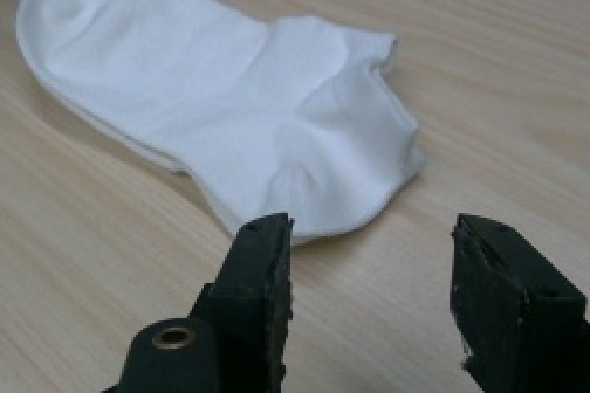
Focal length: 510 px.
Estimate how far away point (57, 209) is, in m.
0.178
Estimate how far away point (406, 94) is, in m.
0.199
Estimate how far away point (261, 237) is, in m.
0.091
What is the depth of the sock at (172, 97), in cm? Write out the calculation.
Physical size ≈ 16.0 cm
Edges: (26, 59), (423, 162)
Size in pixels = √((423 − 26)² + (162 − 59)²) = 410 px
Distance from the camera = focal length × physical size ÷ size in pixels = 510 × 16.0 ÷ 410 = 19.9 cm
